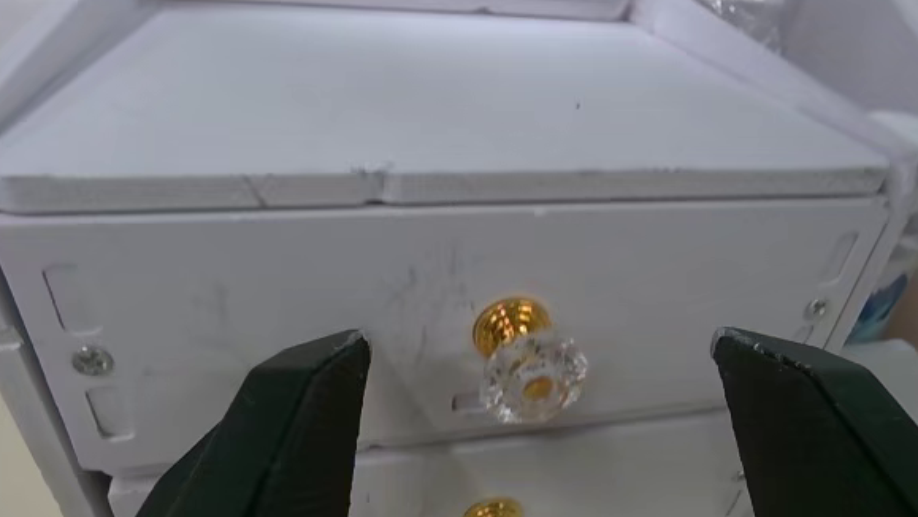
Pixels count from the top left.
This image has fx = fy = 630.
**Judging by the image, how wide do you think the top gold knob is (metres)? Tell me briefly.**
Just about 0.023 meters.

**From this vantage point, how far off is the top gold knob (metres)? Tell me briefly.**
About 0.107 meters from the camera.

